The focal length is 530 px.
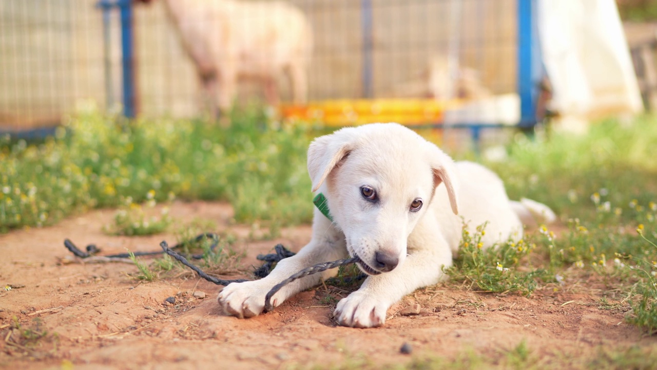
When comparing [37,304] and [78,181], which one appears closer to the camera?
[37,304]

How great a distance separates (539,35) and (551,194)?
2690 millimetres

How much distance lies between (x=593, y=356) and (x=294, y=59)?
7.99m

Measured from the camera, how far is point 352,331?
2135mm

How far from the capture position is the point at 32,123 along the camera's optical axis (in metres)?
9.16

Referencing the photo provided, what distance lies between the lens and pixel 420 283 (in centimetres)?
258

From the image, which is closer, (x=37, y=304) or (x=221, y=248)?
(x=37, y=304)

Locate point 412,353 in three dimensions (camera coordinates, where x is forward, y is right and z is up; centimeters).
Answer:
(189, 30, -60)

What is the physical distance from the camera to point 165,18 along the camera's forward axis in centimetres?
877

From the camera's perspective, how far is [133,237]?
12.4ft

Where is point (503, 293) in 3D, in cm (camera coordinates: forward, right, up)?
(269, 89, -55)

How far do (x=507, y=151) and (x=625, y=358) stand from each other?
5.10 metres

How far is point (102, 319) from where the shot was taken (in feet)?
7.41

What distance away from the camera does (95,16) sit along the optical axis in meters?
9.43

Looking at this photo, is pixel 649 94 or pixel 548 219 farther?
pixel 649 94

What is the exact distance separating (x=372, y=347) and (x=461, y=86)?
8851 millimetres

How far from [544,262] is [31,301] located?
287 cm

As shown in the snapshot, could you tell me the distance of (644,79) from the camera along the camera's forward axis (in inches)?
351

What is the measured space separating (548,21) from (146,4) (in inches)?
208

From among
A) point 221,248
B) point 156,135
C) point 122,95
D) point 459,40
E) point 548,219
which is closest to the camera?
point 221,248

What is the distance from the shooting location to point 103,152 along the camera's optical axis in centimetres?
554

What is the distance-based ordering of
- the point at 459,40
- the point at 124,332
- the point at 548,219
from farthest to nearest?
the point at 459,40
the point at 548,219
the point at 124,332

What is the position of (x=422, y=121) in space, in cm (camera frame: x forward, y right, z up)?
(711, 126, 85)
